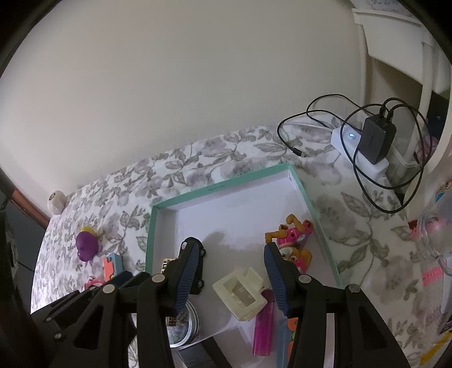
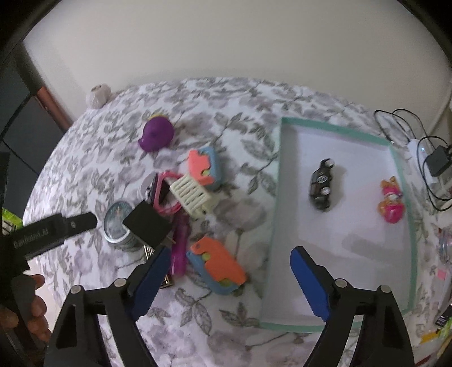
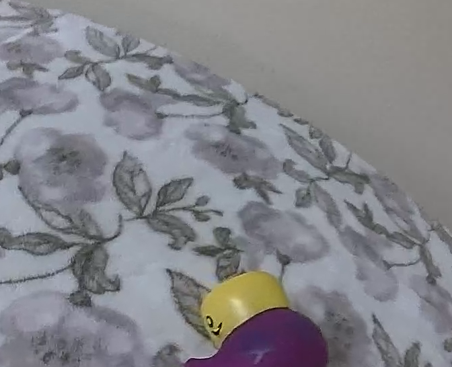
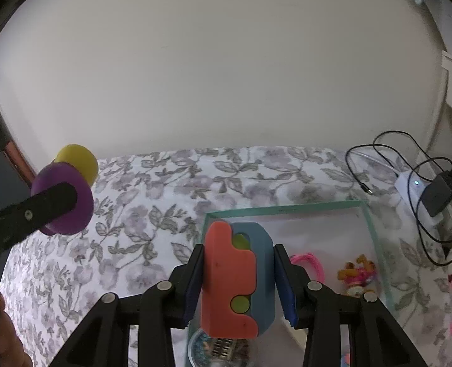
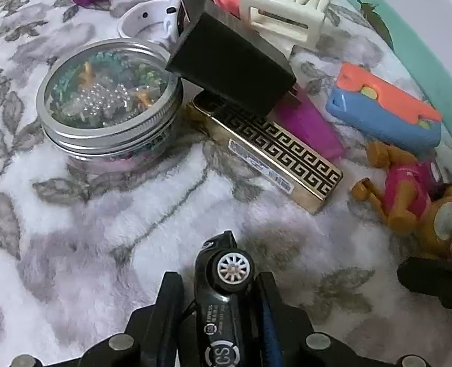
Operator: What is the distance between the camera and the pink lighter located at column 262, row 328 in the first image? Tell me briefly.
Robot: About 0.144 meters.
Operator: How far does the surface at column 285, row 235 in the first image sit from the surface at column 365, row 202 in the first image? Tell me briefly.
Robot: Close to 0.141 meters.
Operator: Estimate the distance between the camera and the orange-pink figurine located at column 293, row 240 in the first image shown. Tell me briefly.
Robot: It's roughly 0.177 meters from the lens.
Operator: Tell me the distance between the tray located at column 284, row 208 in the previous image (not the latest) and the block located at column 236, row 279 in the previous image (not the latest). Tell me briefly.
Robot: roughly 0.174 meters
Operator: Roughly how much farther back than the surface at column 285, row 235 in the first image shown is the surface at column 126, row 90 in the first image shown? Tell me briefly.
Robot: It's 0.125 meters deeper.
